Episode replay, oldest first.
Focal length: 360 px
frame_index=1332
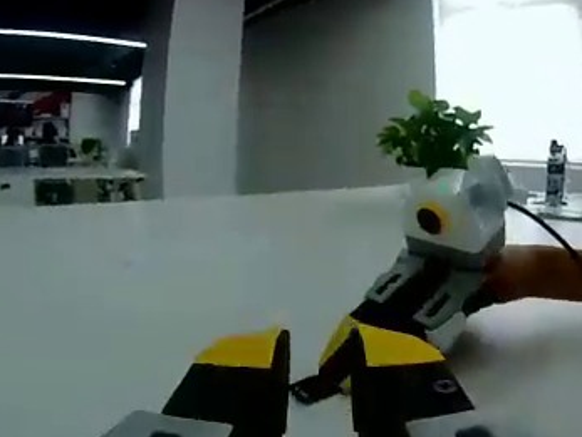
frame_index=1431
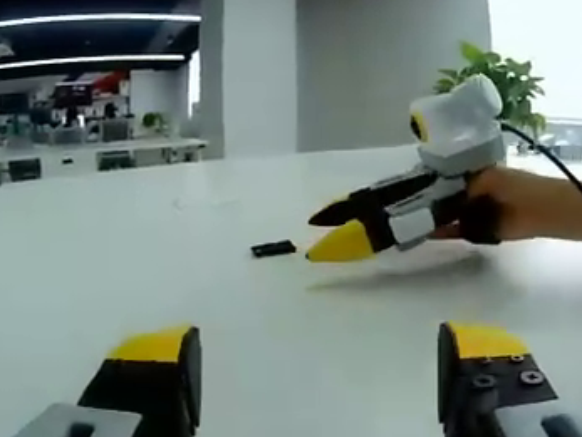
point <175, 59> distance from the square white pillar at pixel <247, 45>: 272.7 cm.
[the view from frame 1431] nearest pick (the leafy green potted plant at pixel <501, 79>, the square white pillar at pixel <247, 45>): The leafy green potted plant.
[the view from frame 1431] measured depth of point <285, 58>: 297.7 cm.
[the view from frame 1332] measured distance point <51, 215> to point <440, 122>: 109.7 cm.
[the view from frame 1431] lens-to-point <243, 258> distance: 33.3 cm.
